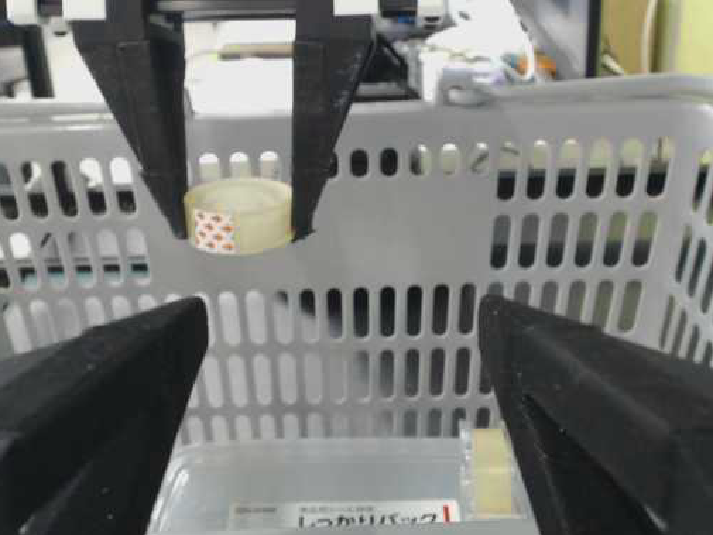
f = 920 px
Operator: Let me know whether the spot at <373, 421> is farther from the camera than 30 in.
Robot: no
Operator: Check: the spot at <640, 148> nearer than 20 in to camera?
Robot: yes
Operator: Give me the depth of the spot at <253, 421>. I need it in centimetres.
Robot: That's 41.8 cm.
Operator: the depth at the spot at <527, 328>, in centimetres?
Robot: The depth is 12.9 cm.
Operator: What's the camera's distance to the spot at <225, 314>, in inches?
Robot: Estimated at 14.9 in.
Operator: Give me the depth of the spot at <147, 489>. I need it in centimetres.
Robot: Approximately 12.6 cm.
